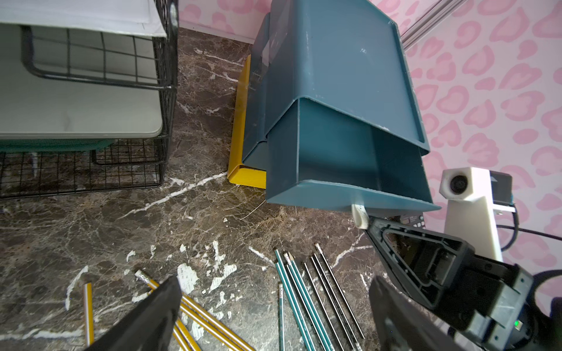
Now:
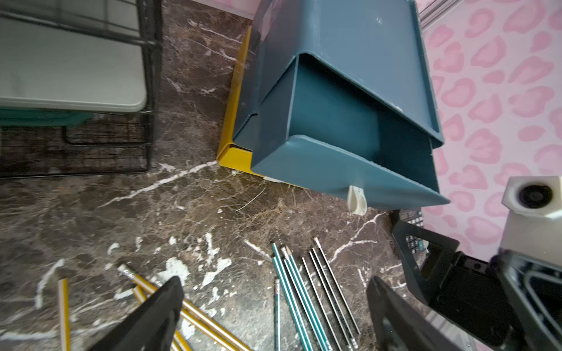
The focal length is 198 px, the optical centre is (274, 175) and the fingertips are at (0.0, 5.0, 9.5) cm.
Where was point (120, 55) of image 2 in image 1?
[142, 95]
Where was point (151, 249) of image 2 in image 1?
[164, 256]
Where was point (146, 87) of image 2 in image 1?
[162, 116]
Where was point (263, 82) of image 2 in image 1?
[267, 114]
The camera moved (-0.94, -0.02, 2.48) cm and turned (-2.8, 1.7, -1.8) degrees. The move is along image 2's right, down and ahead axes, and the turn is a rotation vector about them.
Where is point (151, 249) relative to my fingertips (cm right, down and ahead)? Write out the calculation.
In image 1: (164, 256)
Lens distortion: small
Without the rotation = (164, 256) rotated by (2.8, -1.7, 1.8) degrees = (156, 243)
Disparity in y = 243 - 249 = -6 px, too small to triangulate
Estimated depth ≈ 24.5 cm
Right of the camera ≈ -15.2 cm
Down from the camera ≈ 8.7 cm
Offset = (right, down, depth) - fingertips = (-15.2, 8.7, 24.5) - (0.0, 5.0, 9.5) = (-15.2, 3.7, 15.0) cm
If I closed now, would that point be between the fingertips? no
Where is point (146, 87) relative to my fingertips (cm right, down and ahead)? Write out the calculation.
In image 1: (162, 116)
Lens distortion: small
Without the rotation = (162, 116) rotated by (2.8, -1.7, 1.8) degrees = (154, 100)
Disparity in y = 100 - 87 = 13 px
Pixels from centre = 100 - 175 = -75 px
Depth = (focal length × move down - pixels from centre × move ahead) / disparity = (198 × (-0.02) - (-75) × 2.48) / 13 = (-3.96 - (-186)) / 13 = 182.04 / 13 = 14.0 cm
Right of the camera ≈ -9.1 cm
Down from the camera ≈ -5.9 cm
Offset = (right, down, depth) - fingertips = (-9.1, -5.9, 14.0) - (0.0, 5.0, 9.5) = (-9.1, -10.9, 4.5) cm
If I closed now, would that point be between the fingertips? no
